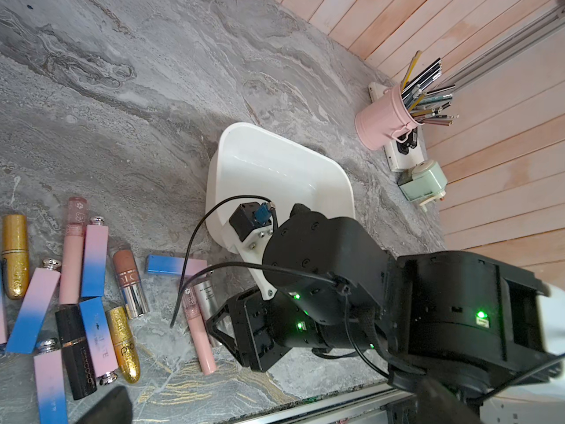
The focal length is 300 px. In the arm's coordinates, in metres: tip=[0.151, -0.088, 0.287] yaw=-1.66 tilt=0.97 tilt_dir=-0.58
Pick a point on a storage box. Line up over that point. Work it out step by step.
Storage box: at (279, 171)
Spot straight below the gripper: (130, 358)
Offset right in the picture ≈ 0.188 m
Offset up in the picture ≈ 0.258 m
Picture right, in the arm's axes = (cos(yaw), sin(yaw)) = (cos(-1.66), sin(-1.66)) = (-0.089, -0.996)
Picture up, in the arm's axes = (-sin(yaw), cos(yaw)) = (0.996, -0.089)
Move = offset right × picture right + offset up × picture up = 0.188 × (-0.089, -0.996) + 0.258 × (0.996, -0.089) = (0.240, -0.210) m
Target = tip + move = (0.151, -0.088) + (0.240, -0.210) = (0.391, -0.298) m
Length of the move = √(0.240² + (-0.210)²) = 0.319 m
Lined up before moving (within 0.02 m)? 0.319 ≥ 0.02, so no
